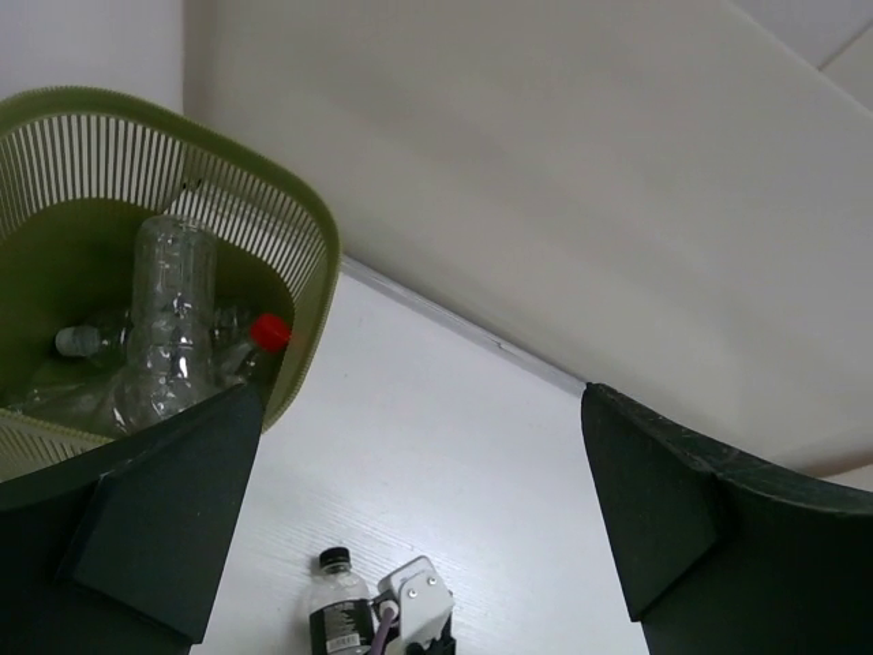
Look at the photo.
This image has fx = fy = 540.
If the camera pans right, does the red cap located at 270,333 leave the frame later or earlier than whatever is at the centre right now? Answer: Earlier
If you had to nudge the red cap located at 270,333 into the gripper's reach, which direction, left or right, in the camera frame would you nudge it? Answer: Right
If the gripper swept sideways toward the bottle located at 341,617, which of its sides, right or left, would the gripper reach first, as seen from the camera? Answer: Right
